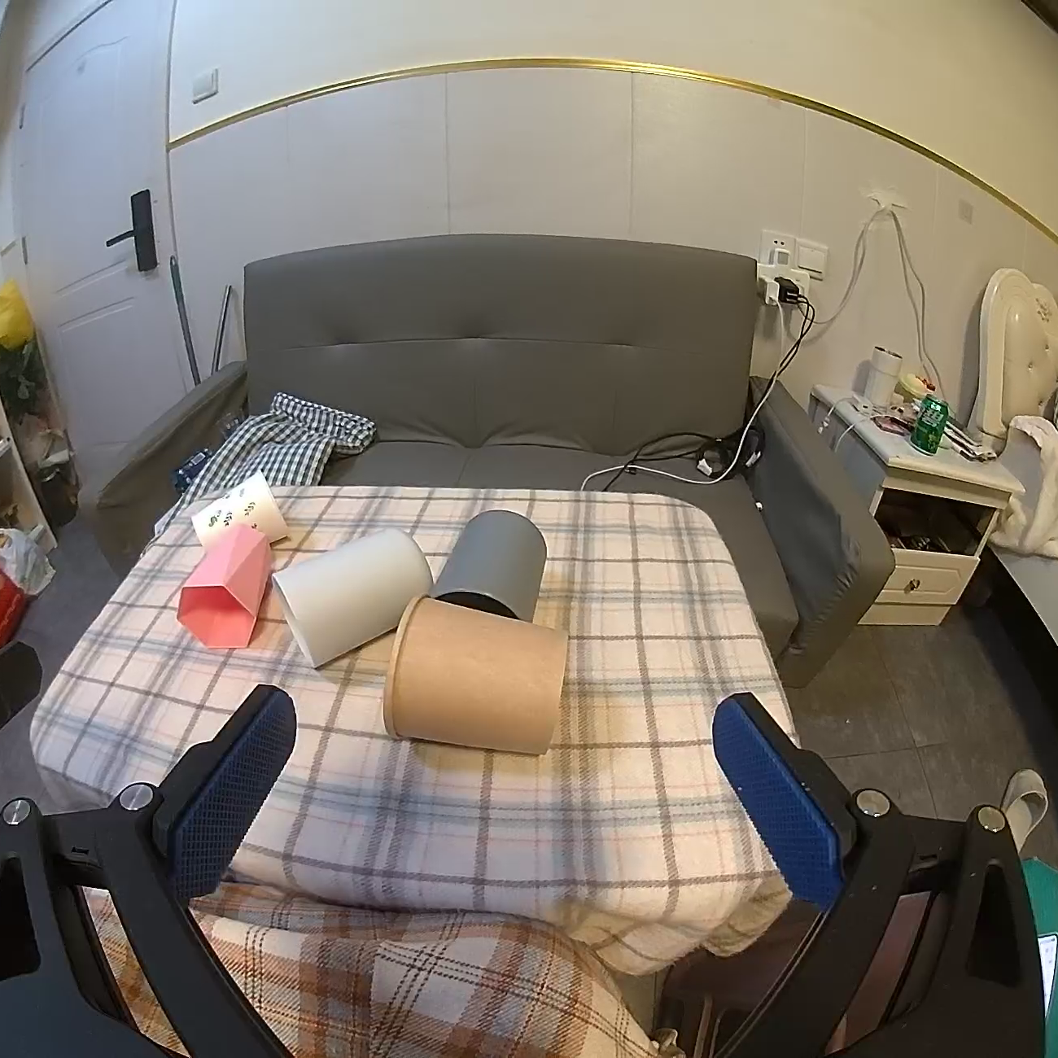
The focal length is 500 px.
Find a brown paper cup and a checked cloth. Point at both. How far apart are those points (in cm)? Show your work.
Brown paper cup: pixel (473, 677), depth ≈ 24.6 cm
Checked cloth: pixel (622, 839), depth ≈ 23.6 cm
Offset across the image ≈ 12.4 cm
Depth offset = 24.6 − 23.6 = 1.0 cm
Straight-line distance = √(offset across the image² + depth offset²) = √(12.4² + 1.0²) = 12.4 cm
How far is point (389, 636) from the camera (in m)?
0.362
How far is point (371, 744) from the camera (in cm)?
28.8
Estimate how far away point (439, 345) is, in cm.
98.7
